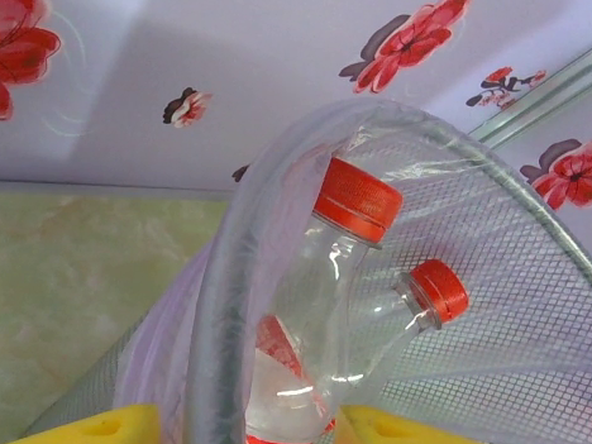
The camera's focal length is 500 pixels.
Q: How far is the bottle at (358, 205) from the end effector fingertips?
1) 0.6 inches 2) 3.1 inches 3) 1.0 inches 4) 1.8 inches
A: 2)
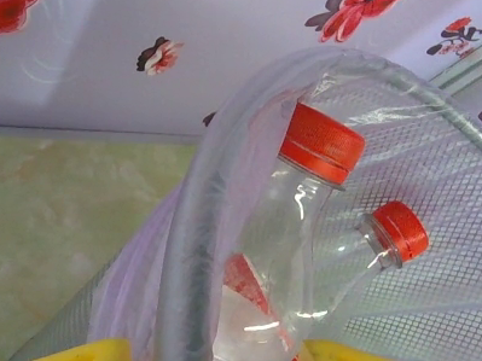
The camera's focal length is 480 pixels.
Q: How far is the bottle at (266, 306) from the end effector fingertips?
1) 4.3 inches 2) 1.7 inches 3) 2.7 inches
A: 3)
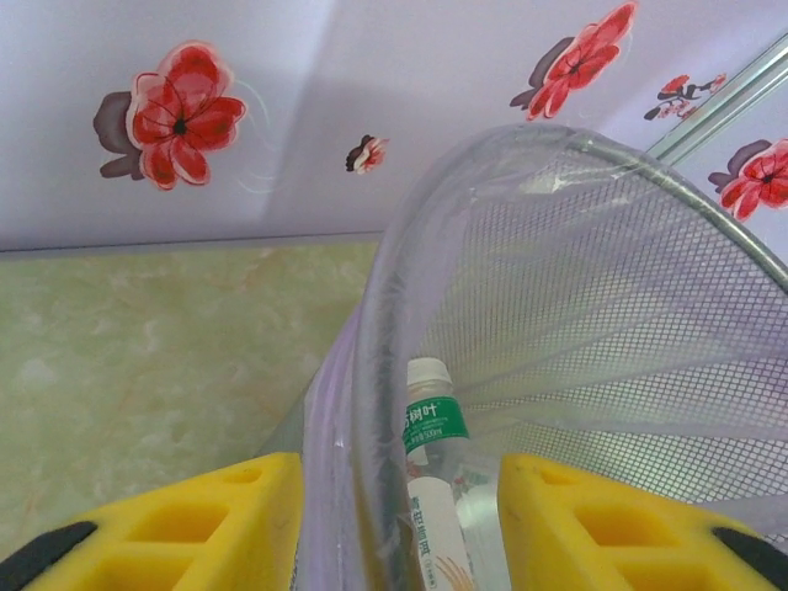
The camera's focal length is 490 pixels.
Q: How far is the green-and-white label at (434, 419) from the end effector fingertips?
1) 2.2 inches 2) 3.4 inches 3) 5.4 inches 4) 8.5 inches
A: 4)
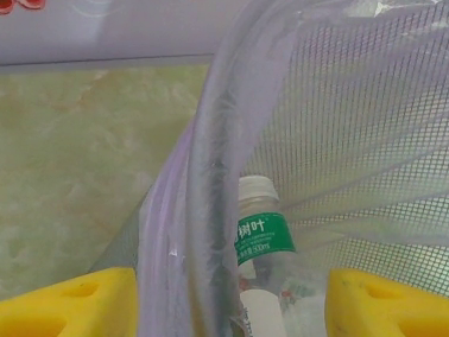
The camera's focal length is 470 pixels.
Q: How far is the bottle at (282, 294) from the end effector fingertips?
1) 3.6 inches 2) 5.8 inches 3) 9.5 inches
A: 3)
